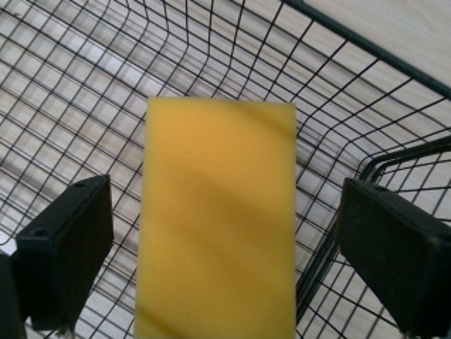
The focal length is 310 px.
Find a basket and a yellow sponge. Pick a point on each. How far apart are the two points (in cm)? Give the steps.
Basket: at (27, 75), depth ≈ 17.5 cm
Yellow sponge: at (216, 281), depth ≈ 12.9 cm
Offset across the image ≈ 14.5 cm
Depth offset = 17.5 − 12.9 = 4.6 cm
Total distance = √(offset across the image² + depth offset²) = √(14.5² + 4.6²) = 15.2 cm
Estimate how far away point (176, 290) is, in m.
0.129
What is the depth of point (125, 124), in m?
0.172
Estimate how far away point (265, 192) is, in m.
0.135
